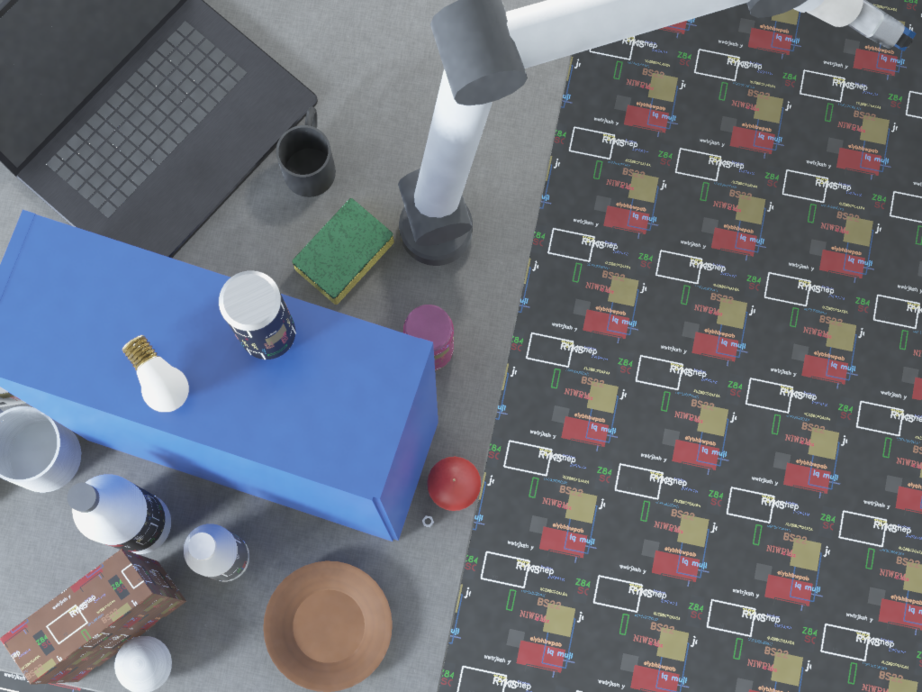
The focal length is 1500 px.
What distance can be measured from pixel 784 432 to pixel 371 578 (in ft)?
3.591

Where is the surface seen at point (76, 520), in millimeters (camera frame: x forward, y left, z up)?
(1659, 425, -193)

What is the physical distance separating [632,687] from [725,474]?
1.330ft

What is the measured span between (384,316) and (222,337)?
1.682 ft

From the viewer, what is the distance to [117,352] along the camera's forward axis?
4.635ft

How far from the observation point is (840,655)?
2.588 m

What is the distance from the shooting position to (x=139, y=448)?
171.7 centimetres

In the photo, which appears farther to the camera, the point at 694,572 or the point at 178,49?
the point at 694,572

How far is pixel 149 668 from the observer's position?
1758 mm

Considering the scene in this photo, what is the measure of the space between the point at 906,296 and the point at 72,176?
1532 mm

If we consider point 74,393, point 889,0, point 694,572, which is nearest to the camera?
point 74,393

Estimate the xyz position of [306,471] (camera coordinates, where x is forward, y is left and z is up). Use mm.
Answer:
(1390, 143, -116)

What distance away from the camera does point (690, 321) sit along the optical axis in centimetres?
271.0

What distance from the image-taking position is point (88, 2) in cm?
186.7

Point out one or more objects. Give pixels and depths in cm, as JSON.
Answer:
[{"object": "mug", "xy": [306, 158], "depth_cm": 195.1}, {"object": "laptop", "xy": [137, 113], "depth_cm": 195.4}]

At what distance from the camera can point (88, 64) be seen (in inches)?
75.68

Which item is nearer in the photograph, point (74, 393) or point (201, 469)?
point (74, 393)

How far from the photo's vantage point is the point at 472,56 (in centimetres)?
136.4
